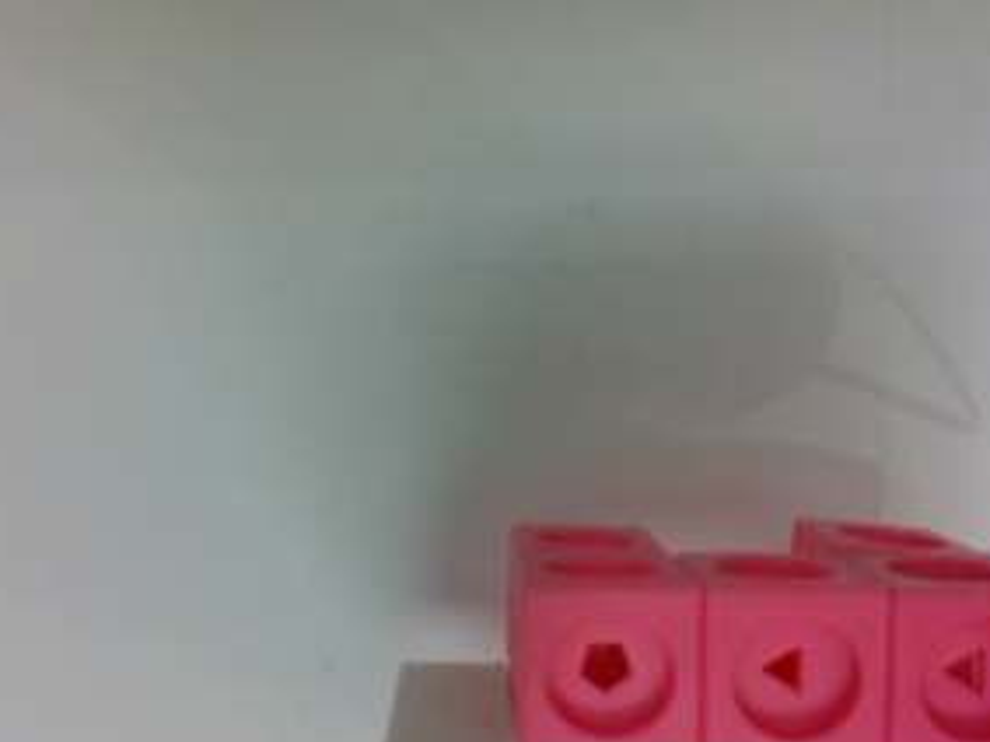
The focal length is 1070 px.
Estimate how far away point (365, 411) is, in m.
0.162
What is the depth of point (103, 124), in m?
0.156
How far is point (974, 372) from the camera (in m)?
0.166
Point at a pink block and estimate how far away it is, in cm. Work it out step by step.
Location: (795, 624)
Edges: (708, 659), (886, 659)
Apparent size = 886 − 708 = 178 px
Actual size ≈ 1.8 cm
Distance = focal length × actual size / apparent size = 1070 × 1.8 / 178 = 10.8 cm
